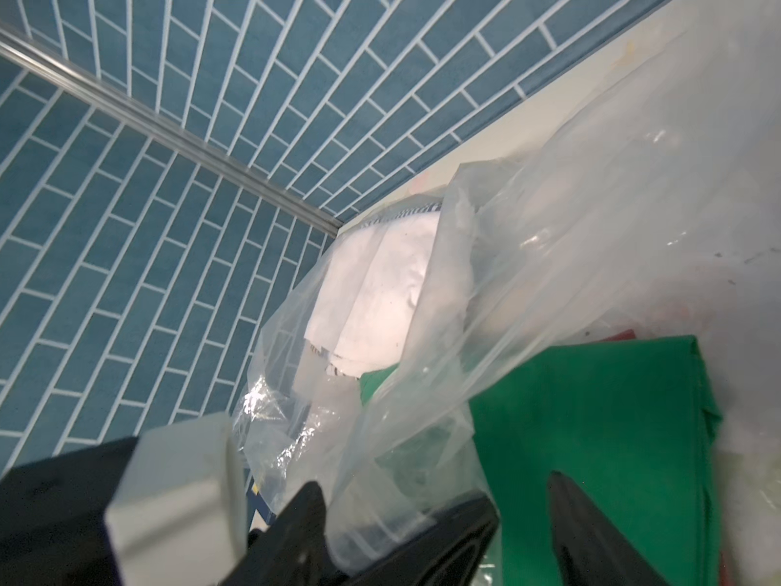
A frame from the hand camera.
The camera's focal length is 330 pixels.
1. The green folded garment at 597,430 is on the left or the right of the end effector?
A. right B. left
A
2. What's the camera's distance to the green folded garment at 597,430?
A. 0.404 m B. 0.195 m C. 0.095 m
B
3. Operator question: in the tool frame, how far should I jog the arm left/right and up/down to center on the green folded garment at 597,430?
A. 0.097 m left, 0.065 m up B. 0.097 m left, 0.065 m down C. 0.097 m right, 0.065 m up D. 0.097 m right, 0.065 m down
D
